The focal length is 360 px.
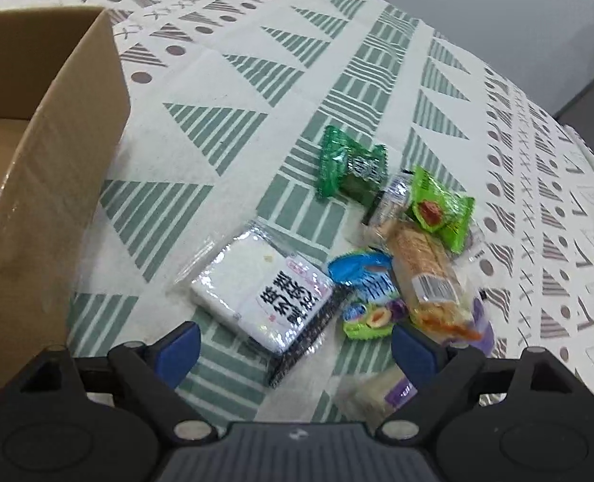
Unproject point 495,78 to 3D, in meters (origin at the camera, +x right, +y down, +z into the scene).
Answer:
(0.303, -0.249, 0.439)

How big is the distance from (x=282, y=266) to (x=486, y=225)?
0.686 ft

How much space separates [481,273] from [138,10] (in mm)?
408

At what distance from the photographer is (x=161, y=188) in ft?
0.663

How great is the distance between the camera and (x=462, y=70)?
41.0 centimetres

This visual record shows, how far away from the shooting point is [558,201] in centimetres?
34.8

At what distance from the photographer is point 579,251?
1.058 feet

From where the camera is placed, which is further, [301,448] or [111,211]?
[111,211]

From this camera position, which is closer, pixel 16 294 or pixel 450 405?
pixel 450 405

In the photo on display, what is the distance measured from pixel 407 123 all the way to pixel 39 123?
11.75 inches

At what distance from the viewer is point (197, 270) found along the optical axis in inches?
7.40

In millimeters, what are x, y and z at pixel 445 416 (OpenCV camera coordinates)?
(31, 37, 64)

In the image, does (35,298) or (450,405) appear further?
(35,298)

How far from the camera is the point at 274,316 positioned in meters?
0.165

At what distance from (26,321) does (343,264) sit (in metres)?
0.163

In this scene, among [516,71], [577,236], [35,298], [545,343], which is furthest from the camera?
[516,71]

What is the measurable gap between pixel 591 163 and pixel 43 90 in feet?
2.374

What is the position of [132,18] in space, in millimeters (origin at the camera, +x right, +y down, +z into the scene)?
(-161, -217, 268)

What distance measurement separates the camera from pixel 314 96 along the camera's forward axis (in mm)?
287

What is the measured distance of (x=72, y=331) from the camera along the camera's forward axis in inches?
5.98

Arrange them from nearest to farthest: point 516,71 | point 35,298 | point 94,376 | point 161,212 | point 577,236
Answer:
point 94,376
point 35,298
point 161,212
point 577,236
point 516,71

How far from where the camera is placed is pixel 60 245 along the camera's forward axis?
0.407 feet

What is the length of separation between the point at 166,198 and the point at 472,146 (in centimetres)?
30.2
